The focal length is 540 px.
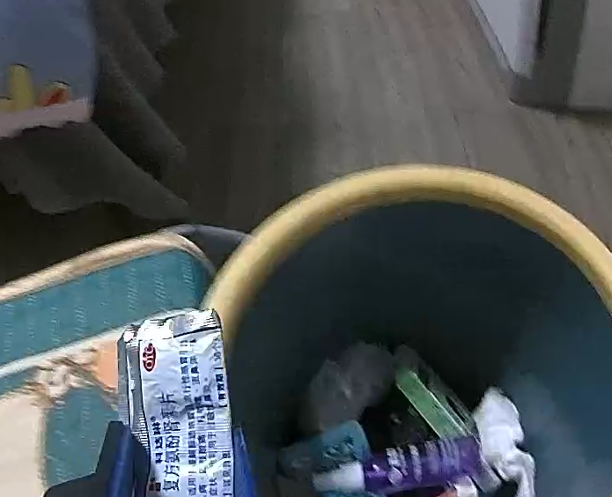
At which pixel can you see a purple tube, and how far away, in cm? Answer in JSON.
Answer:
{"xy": [426, 463], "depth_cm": 38.3}

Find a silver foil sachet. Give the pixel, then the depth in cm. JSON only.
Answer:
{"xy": [179, 429], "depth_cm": 11.3}

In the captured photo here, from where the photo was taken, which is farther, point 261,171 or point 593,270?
point 261,171

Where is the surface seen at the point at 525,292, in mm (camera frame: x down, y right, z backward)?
(26, 152, -350)

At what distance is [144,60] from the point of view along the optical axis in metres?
0.619

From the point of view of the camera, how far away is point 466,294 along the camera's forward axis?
387 mm

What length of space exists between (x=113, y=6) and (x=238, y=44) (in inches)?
15.12

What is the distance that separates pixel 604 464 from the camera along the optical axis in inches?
9.96

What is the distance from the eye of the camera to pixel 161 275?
34.2cm

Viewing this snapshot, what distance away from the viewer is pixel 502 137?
72.8 centimetres

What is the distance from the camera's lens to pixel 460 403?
1.469 feet

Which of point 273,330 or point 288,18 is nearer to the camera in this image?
point 273,330

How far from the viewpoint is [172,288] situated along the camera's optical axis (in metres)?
0.335

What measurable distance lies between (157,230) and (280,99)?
293 millimetres

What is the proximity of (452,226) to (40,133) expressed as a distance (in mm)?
391

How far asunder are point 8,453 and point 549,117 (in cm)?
79.5

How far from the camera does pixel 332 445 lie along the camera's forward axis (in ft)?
1.301

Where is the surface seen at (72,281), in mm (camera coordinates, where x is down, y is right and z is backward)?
(21, -159, -346)

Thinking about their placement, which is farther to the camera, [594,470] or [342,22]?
[342,22]
